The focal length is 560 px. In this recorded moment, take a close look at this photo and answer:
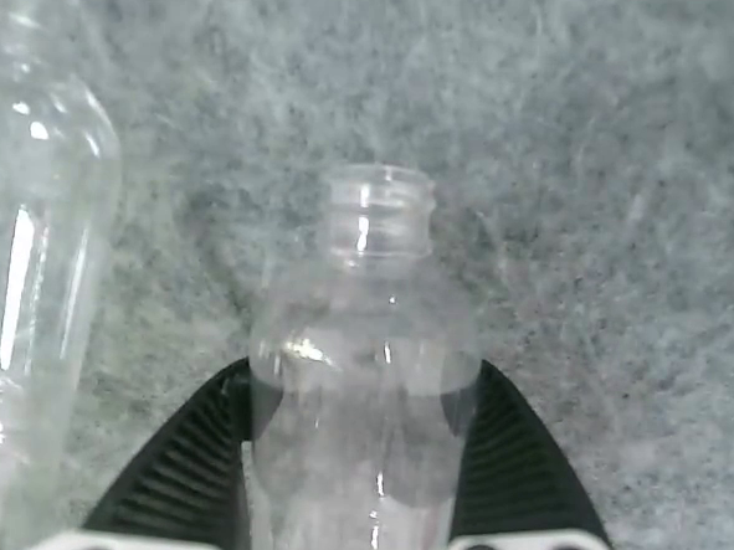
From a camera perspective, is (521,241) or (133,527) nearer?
(133,527)

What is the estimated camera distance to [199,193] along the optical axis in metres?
0.11

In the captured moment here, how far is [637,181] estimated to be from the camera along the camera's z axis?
111mm

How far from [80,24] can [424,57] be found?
62 mm

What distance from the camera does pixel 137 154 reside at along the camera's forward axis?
11.0 cm

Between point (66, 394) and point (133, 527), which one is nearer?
point (133, 527)

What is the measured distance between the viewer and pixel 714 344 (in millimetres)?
124

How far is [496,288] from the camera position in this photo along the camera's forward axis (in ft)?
0.39

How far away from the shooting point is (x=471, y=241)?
116 mm

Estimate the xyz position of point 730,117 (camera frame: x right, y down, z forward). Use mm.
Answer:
(70, -30, 106)

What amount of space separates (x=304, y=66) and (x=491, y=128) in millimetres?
37

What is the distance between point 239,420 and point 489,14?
89 mm

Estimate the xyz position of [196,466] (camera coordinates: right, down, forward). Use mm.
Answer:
(-28, 32, 95)

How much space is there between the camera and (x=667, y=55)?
103 mm

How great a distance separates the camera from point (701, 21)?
0.330 feet

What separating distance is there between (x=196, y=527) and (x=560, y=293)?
0.08 m

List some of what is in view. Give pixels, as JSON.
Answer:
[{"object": "clear bottle", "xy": [367, 318]}]
